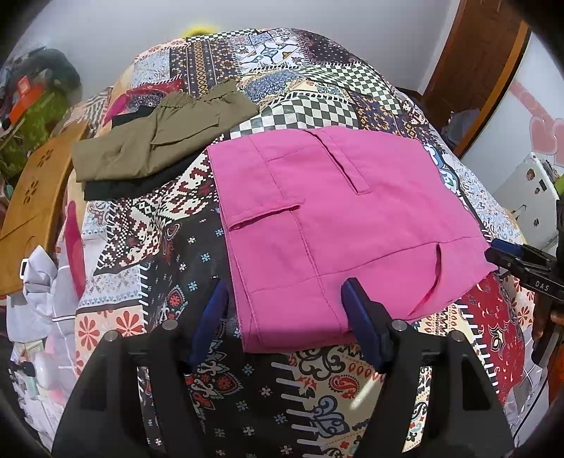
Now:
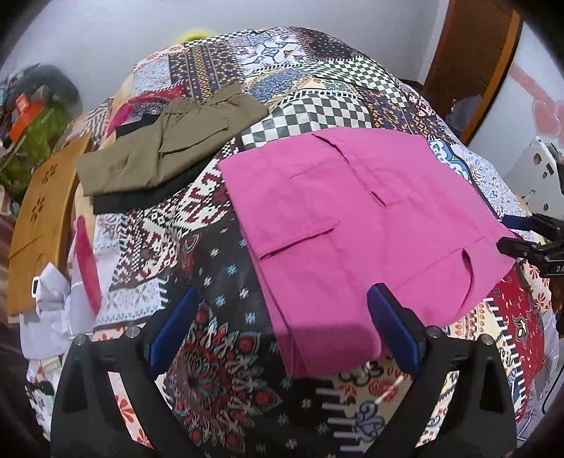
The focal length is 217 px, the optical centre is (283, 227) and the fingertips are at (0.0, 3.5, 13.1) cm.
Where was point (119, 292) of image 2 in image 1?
[102, 277]
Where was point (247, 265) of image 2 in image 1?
[220, 253]
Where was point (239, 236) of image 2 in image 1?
[218, 225]
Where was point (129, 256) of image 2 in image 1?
[115, 242]
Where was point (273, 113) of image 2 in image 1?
[262, 113]
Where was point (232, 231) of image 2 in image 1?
[210, 221]
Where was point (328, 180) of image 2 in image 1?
[305, 166]
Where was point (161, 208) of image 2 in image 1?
[149, 198]
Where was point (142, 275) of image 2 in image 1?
[126, 261]
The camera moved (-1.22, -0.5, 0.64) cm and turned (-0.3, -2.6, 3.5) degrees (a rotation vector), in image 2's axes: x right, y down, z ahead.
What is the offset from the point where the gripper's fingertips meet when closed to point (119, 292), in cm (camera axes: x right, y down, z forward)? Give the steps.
Same point in image 1: (102, 277)
Lens distortion: too large to triangulate
Estimated depth ≈ 19.2 cm
Right of the camera ≈ -19.2 cm
Down from the camera ≈ 7.7 cm
Offset = (right, down, depth) − fingertips = (-19.2, 7.7, 19.2) − (0.0, 3.5, 13.1) = (-19.2, 4.2, 6.1) cm
Between the fingers? no
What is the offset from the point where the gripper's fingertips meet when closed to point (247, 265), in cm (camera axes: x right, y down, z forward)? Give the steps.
Same point in image 1: (220, 253)
Lens distortion: too large to triangulate
Estimated depth ≈ 13.9 cm
Right of the camera = (x − centre x) × depth / focal length = (247 − 283) × 13.9 / 217 = -2.3 cm
Down from the camera = (y − centre y) × depth / focal length = (265 − 227) × 13.9 / 217 = 2.4 cm
Offset = (right, down, depth) − fingertips = (-2.3, 2.4, 13.9) − (0.0, 3.5, 13.1) = (-2.3, -1.1, 0.8) cm
Between the fingers? maybe
